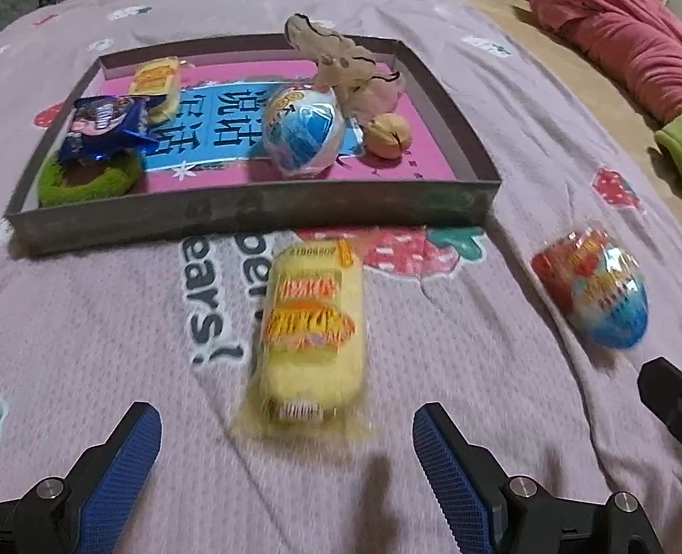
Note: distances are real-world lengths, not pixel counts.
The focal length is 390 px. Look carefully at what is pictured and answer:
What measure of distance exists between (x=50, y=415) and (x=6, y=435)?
0.090 ft

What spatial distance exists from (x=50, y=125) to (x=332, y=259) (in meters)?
0.244

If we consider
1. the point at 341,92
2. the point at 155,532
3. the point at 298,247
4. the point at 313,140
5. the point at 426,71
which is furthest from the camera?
the point at 426,71

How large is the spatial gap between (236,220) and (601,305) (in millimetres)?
200

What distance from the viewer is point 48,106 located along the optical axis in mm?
275

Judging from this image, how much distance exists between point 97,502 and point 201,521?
0.067 m

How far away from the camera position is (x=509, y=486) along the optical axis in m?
0.074

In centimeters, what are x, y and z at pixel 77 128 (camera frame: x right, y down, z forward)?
(-16.0, -9.8, 18.9)

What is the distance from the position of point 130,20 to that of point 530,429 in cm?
62.7

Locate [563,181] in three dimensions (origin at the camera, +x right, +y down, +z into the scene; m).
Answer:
(0.185, -0.080, 0.278)

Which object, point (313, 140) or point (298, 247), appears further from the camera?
point (313, 140)

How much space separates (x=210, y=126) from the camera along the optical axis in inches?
10.42

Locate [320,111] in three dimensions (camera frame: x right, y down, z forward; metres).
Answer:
(-0.010, -0.093, 0.204)

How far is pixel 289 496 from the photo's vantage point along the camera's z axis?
12.6 centimetres

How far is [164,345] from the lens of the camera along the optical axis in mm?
162

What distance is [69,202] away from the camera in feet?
0.623

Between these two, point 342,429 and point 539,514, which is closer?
point 539,514

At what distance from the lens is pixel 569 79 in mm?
483

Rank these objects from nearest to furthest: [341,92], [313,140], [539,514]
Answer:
1. [539,514]
2. [313,140]
3. [341,92]

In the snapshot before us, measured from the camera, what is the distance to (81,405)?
13.6 cm

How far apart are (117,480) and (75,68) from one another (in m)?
0.450

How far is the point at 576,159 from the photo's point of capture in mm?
306

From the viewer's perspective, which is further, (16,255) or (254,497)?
(16,255)
